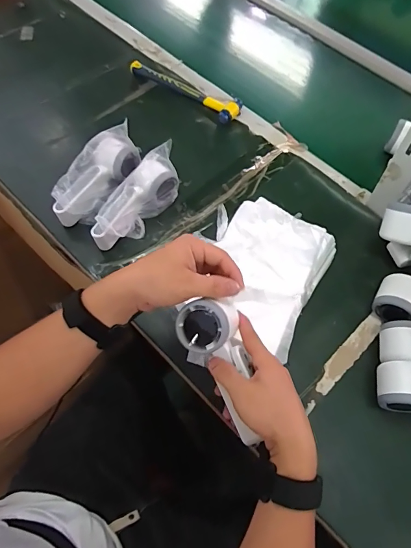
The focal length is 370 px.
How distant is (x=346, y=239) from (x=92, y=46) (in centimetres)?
68.3

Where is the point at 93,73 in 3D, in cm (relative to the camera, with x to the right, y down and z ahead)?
(-22.3, -40.1, 78.7)

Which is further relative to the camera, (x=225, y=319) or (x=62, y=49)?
(x=62, y=49)

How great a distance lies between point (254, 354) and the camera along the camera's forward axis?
1.269 feet

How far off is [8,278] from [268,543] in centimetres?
98.0

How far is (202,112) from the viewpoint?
2.391ft

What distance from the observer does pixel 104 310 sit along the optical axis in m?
0.39

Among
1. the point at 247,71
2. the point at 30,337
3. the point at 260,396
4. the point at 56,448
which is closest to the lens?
the point at 260,396

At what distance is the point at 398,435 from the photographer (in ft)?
1.50

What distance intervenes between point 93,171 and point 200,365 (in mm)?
345

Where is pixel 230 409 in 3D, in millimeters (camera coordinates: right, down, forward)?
(28, 150, 404)

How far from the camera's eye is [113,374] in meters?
0.77

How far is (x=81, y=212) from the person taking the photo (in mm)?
590

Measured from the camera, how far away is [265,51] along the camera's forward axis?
2.10 metres

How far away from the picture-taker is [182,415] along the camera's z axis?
112.2cm

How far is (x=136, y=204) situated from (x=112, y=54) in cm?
43.4

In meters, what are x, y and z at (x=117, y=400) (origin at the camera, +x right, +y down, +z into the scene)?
(-0.173, 0.252, 0.733)

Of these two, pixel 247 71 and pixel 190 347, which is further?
pixel 247 71

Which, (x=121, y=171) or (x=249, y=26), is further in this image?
(x=249, y=26)

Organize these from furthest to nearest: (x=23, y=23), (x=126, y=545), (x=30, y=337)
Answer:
(x=23, y=23)
(x=126, y=545)
(x=30, y=337)

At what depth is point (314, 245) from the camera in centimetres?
53.7

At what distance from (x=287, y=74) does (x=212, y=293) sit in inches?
87.85
